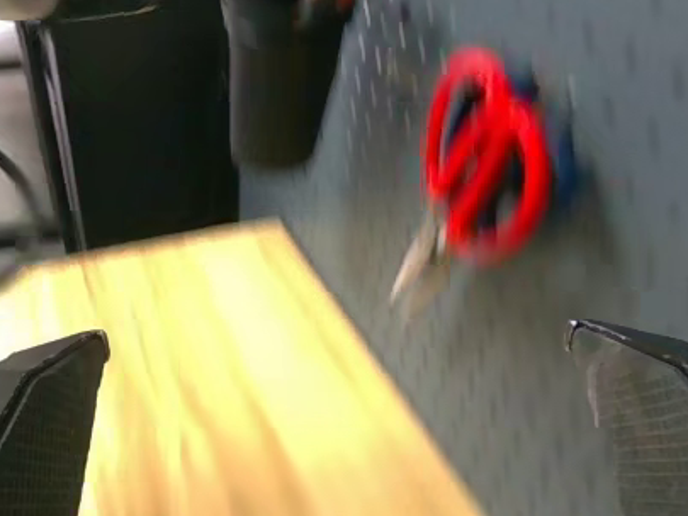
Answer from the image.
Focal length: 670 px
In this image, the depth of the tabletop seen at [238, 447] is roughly 452mm.
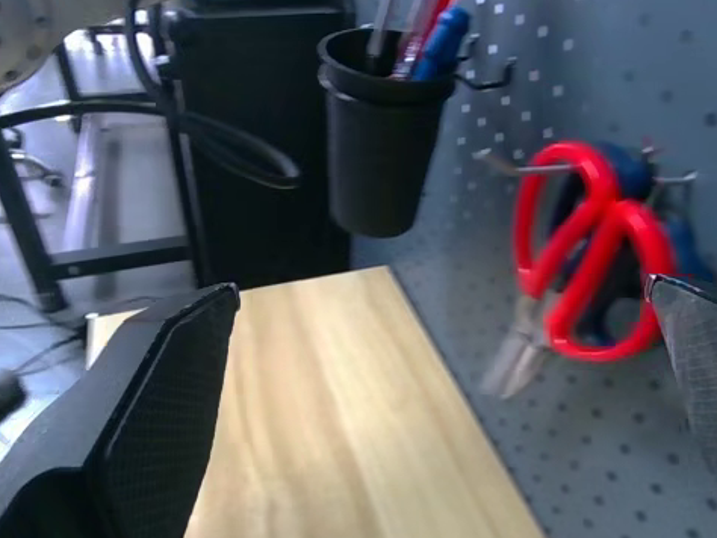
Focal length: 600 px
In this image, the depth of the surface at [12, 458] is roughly 63mm.
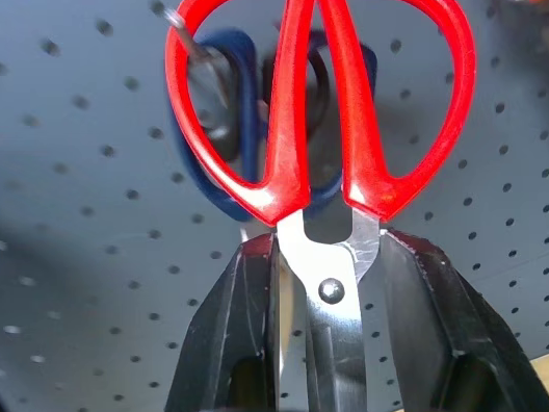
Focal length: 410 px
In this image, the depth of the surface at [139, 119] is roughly 199mm.
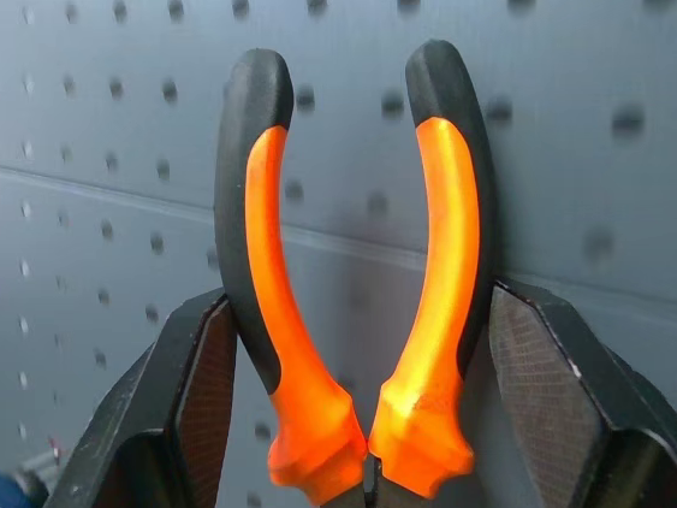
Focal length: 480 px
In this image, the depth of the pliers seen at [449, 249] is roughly 92mm.
